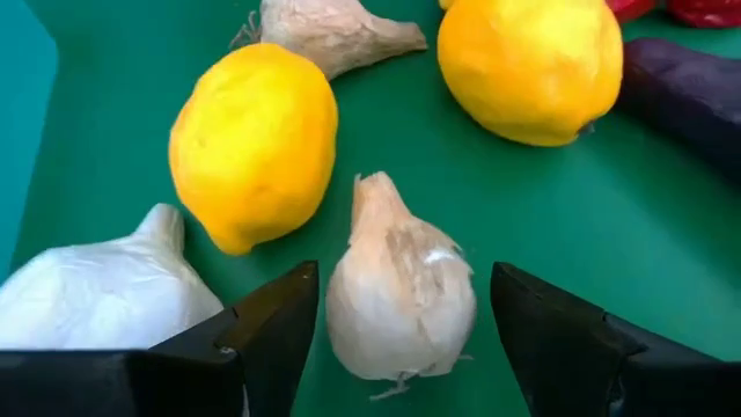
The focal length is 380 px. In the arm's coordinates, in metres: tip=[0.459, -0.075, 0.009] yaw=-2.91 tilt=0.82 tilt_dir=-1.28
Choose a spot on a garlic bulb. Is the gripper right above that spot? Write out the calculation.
Garlic bulb: at (398, 284)
Where the gripper would land: (408, 277)
Gap right in the image ≈ -0.003 m
Gap up in the image ≈ -0.007 m
Image right, in the arm's axes = (cos(yaw), sin(yaw)) = (cos(-2.91), sin(-2.91)) = (-0.973, -0.230)
Image up, in the arm's axes = (-sin(yaw), cos(yaw)) = (0.230, -0.973)
Move = gap right × image right + gap up × image up = -0.003 × (-0.973, -0.230) + (-0.007) × (0.230, -0.973) = (0.001, 0.008) m
Target = tip + move = (0.459, -0.075) + (0.001, 0.008) = (0.460, -0.067) m
Length of the move = √(0.001² + 0.008²) = 0.008 m
Lined up (within 0.02 m)? 0.008 < 0.02, so yes
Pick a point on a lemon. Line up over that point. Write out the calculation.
Lemon: at (251, 141)
Where the gripper would land: (408, 277)
Gap right in the image ≈ -0.038 m
Gap up in the image ≈ 0.026 m
Image right, in the arm's axes = (cos(yaw), sin(yaw)) = (cos(-2.91), sin(-2.91)) = (-0.973, -0.230)
Image up, in the arm's axes = (-sin(yaw), cos(yaw)) = (0.230, -0.973)
Move = gap right × image right + gap up × image up = -0.038 × (-0.973, -0.230) + 0.026 × (0.230, -0.973) = (0.043, -0.017) m
Target = tip + move = (0.459, -0.075) + (0.043, -0.017) = (0.502, -0.092) m
Length of the move = √(0.043² + (-0.017)²) = 0.046 m
Lined up to begin with (within 0.02 m)? 0.046 ≥ 0.02, so no
